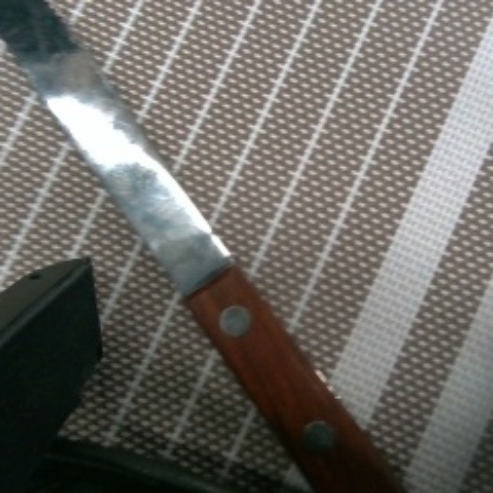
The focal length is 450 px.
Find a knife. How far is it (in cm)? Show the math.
Pixel: (329, 446)
Opposite edges: (162, 265), (211, 231)
Span in the image = sqrt((211 - 162)^2 + (265 - 231)^2) = 60 px
Physical span: about 1.3 cm
Distance from the camera = focal length * physical span / span in the image = 450 * 1.3 / 60 = 9.8 cm
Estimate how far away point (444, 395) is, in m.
0.094
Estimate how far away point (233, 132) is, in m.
0.100
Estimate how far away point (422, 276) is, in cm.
9.6
